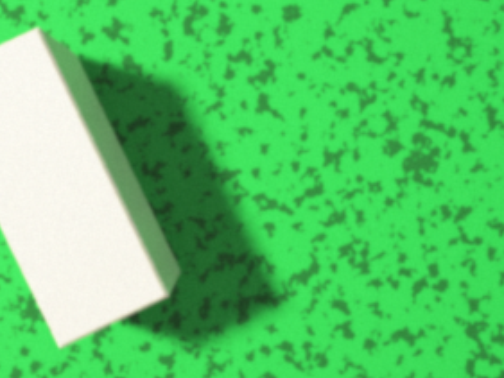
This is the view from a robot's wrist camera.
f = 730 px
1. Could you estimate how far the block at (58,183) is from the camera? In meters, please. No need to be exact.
Approximately 0.18 metres.
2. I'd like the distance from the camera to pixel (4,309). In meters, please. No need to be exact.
It's about 0.23 metres away.
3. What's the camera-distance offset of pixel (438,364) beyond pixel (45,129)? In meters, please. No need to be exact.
Around 0.05 metres, I think.
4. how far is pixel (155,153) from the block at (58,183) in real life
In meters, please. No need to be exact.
Estimated: 0.05 metres.
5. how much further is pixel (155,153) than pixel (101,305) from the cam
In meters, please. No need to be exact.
0.04 metres farther.
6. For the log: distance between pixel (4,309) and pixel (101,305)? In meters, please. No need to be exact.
Just about 0.06 metres.
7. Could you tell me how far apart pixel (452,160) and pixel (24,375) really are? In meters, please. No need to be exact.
Roughly 0.15 metres in a straight line.
